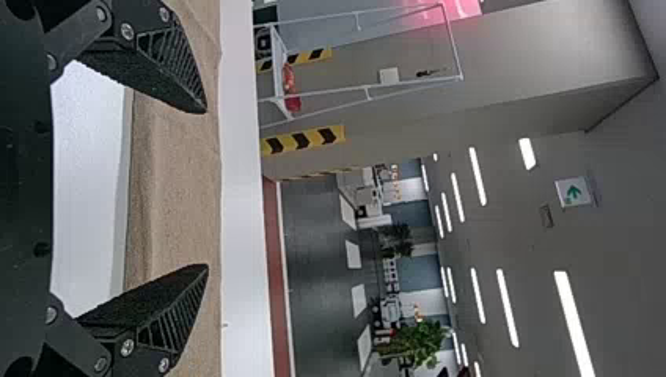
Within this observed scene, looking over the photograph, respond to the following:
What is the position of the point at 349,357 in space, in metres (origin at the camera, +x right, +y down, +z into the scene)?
(0.176, 2.647, 5.276)

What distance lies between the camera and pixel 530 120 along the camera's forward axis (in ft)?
7.958

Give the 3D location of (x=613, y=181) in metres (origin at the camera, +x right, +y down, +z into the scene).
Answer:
(2.066, -0.043, 2.535)

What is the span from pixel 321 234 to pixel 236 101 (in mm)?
4290

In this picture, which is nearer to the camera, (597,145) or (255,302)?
(255,302)

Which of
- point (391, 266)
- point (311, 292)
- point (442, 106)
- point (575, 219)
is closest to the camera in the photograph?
point (442, 106)

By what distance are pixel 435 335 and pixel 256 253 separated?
338.74 inches

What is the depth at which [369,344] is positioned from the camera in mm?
7545

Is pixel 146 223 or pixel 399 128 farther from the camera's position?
pixel 399 128

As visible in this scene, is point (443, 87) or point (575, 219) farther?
point (575, 219)

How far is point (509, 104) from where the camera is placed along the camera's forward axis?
2.154m

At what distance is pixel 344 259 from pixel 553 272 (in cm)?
338.8

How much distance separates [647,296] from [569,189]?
89.5 cm

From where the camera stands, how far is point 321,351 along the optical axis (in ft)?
12.706

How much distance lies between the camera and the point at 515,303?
17.432ft

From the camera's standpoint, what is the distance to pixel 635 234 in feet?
7.882

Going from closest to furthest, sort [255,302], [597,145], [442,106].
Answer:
[255,302], [442,106], [597,145]

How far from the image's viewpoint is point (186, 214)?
40.2 cm

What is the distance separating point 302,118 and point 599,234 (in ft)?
8.616

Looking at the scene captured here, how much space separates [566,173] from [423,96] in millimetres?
1918

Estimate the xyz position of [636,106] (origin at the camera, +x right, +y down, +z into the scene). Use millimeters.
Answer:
(1935, -525, 2189)

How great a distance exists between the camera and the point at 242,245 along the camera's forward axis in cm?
56.5

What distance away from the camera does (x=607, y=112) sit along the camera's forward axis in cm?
241.5
